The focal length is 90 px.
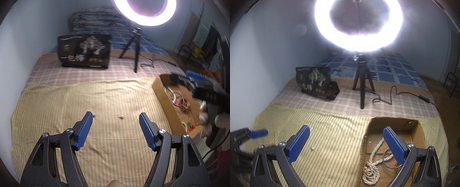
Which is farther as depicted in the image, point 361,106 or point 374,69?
point 374,69

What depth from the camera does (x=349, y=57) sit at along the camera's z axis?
35.07 inches

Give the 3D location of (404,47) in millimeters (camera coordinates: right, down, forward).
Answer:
(982, -894, 1053)

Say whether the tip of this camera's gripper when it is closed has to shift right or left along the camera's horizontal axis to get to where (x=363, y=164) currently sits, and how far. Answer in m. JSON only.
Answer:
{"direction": "right", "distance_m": 0.042}

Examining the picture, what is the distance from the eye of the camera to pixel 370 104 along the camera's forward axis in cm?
35.9

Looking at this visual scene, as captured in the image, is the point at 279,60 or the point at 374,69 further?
the point at 374,69

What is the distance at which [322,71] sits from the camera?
1.114ft

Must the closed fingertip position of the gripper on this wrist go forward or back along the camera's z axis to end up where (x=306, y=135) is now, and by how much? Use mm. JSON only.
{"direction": "back", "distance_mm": 36}

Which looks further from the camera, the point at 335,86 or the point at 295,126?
the point at 335,86

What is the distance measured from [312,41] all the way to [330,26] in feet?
2.208

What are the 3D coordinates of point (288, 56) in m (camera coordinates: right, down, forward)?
(-0.428, -0.325, 0.507)

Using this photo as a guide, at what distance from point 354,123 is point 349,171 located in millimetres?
158

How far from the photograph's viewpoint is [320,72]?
0.344 metres

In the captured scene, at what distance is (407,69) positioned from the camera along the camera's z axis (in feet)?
2.127

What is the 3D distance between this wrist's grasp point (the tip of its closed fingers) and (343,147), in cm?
15.2

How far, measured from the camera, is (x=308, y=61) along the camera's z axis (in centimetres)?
73.5

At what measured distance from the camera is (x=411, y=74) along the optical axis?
581 millimetres

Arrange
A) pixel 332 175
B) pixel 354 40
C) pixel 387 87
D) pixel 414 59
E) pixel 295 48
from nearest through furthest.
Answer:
pixel 332 175 < pixel 354 40 < pixel 387 87 < pixel 295 48 < pixel 414 59

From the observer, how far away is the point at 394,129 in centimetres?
24.3

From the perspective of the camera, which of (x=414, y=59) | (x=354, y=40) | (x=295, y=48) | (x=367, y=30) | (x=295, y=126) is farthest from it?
(x=414, y=59)

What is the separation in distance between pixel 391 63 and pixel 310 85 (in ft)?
2.530

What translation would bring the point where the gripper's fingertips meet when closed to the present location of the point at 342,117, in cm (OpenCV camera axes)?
(-1.1, 2.5, 18.3)

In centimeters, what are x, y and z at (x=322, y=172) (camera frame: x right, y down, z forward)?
(-6.6, 20.4, 18.0)

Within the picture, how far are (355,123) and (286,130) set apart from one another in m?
0.279

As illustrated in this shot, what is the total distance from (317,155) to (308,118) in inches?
6.21

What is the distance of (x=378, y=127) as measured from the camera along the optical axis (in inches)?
9.81

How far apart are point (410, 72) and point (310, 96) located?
2.689 feet
